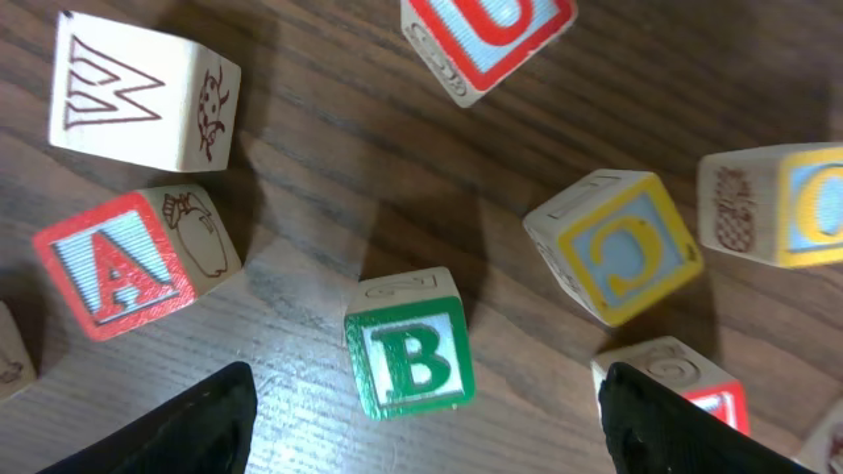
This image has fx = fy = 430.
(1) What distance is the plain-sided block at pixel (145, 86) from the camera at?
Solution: 0.093 metres
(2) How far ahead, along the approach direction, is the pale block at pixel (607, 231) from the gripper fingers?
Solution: 0.024 metres
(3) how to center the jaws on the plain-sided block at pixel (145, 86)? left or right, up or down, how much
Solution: 0.060 metres to the left, then 0.061 metres up
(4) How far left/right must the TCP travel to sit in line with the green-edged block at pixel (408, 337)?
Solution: 0.003 metres to the left
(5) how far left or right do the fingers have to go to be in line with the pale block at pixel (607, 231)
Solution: 0.046 metres to the right
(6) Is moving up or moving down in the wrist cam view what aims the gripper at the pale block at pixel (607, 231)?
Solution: up
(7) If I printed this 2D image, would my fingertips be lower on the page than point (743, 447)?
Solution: no
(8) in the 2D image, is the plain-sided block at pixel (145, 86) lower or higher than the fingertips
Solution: higher
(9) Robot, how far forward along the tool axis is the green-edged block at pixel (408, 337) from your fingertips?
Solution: 0.014 metres
